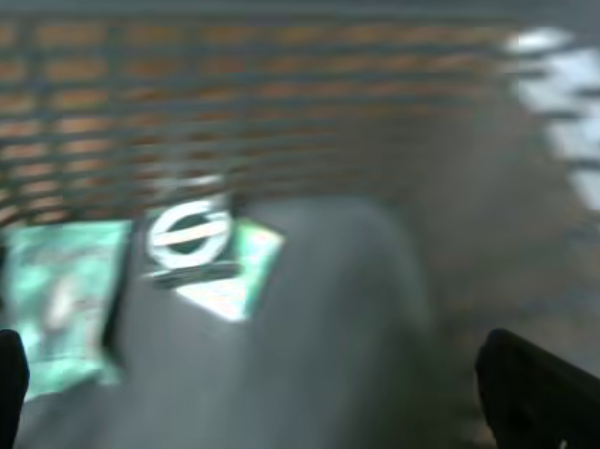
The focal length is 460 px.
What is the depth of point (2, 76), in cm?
21.3
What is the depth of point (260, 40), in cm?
22.7
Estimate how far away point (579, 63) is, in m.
0.26
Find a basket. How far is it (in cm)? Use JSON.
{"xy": [32, 76], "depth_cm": 21.7}
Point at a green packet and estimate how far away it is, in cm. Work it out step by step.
Position in the image: (63, 262)
Edges: (66, 224), (66, 388)
Span in pixels = 388 - 224 = 164 px
True span ≈ 11.4 cm
Depth = focal length * true span / span in pixels = 460 * 11.4 / 164 = 32.0 cm
